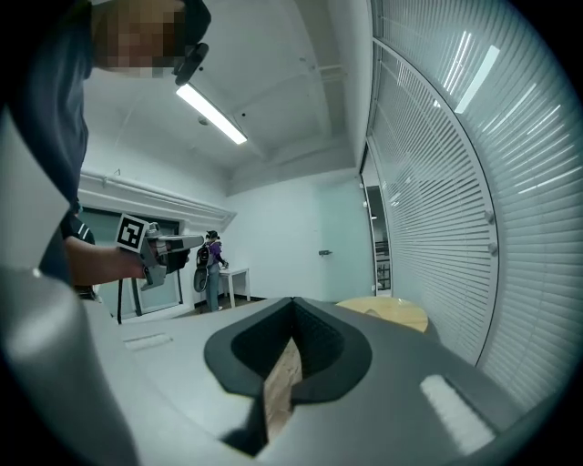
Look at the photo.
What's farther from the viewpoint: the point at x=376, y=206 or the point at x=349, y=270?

The farther one is the point at x=376, y=206.

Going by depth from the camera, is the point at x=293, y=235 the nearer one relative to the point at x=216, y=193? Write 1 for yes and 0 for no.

1

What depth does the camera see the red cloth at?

I don't see the red cloth anywhere in the frame.

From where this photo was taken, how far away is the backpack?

Maybe 2.17 m.

